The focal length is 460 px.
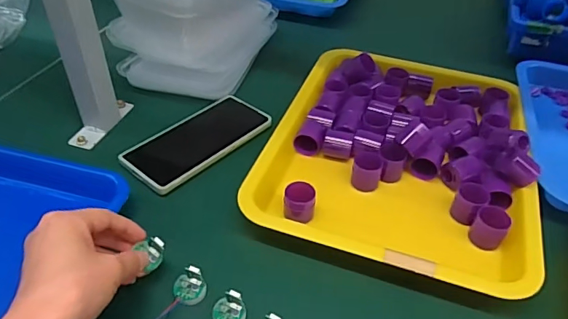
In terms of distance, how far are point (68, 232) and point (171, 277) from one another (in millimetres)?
103

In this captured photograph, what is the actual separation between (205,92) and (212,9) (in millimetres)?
98

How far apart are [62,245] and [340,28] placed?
61.4 centimetres

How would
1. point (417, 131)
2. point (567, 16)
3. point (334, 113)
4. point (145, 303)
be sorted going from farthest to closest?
point (567, 16)
point (334, 113)
point (417, 131)
point (145, 303)

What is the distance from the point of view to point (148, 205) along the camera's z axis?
43.9cm

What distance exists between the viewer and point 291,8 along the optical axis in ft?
2.493

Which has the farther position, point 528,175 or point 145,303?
point 528,175

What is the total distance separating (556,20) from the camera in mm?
624

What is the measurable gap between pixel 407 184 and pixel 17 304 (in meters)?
0.356

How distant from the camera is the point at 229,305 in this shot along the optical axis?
0.363 metres

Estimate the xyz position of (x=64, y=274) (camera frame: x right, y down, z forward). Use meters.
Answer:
(-0.138, 0.072, 0.288)

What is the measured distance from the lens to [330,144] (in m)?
0.510

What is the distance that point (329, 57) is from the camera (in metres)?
0.609

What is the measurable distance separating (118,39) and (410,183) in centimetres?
41.5

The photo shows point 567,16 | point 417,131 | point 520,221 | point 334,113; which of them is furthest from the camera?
point 567,16

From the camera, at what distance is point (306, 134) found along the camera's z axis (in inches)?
19.40

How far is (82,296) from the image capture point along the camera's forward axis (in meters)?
0.283

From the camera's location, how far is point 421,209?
17.87 inches

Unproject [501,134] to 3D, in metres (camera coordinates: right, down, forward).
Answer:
(0.224, -0.026, 0.474)

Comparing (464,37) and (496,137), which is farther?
(464,37)

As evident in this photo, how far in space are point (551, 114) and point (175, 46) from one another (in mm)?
467

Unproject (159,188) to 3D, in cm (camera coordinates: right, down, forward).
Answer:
(-12.2, 2.8, 45.3)
